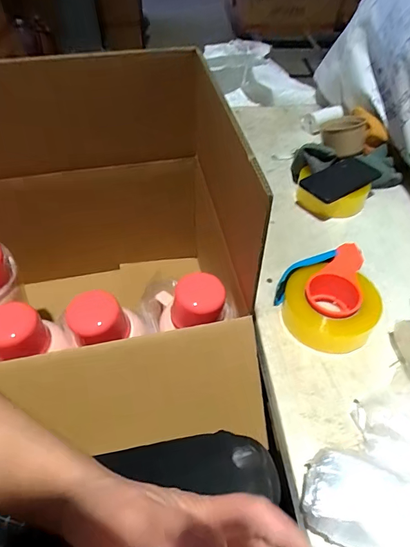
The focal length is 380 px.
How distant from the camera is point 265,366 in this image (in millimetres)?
526

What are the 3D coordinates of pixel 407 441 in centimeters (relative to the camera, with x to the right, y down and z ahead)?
(23.9, 19.8, 44.9)

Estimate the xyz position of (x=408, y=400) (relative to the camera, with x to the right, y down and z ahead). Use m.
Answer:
(0.260, 0.162, 0.487)

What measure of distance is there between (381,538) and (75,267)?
78.6 centimetres

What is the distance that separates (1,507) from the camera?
28.6 centimetres

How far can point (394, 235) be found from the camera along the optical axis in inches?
28.56

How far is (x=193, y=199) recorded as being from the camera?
2.718 ft

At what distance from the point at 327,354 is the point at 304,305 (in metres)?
0.076

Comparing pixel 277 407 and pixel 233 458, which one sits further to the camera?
pixel 277 407

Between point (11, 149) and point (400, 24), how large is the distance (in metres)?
0.938

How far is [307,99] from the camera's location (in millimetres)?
1099

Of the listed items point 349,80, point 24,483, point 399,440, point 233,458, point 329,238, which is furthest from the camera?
point 349,80

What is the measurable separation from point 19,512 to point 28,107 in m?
0.806

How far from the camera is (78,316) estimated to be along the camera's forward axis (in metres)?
0.537

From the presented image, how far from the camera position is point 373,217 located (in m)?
0.761

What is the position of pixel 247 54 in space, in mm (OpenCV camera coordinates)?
(120, -614, 1068)

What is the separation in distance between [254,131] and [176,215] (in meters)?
0.335

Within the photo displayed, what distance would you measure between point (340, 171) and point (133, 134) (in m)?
0.521

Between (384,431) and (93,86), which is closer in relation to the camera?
(384,431)

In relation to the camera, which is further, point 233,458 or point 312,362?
point 312,362

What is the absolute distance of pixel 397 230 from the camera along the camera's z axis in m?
0.732

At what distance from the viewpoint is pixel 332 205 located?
750 millimetres

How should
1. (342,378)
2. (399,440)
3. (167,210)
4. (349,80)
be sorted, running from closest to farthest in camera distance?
(399,440)
(342,378)
(167,210)
(349,80)
